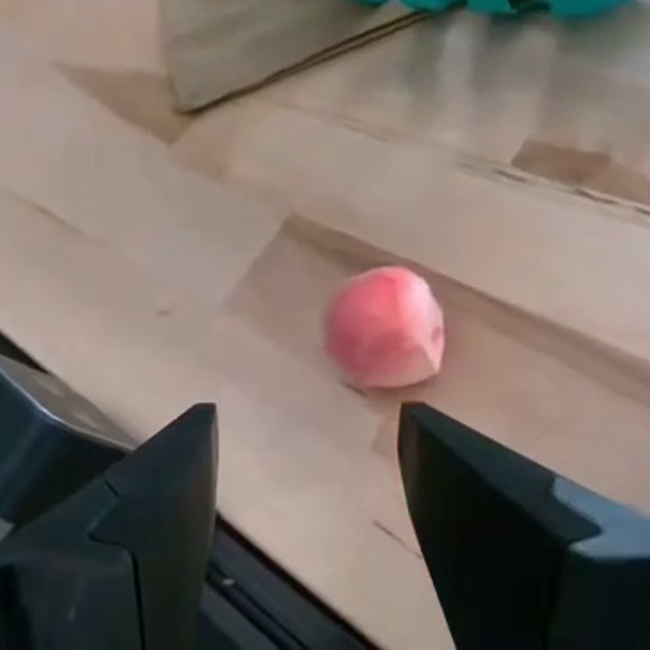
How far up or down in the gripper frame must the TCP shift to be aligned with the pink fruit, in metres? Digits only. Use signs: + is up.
0.007
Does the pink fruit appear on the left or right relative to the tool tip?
right
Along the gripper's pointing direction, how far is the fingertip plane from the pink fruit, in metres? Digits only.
0.043
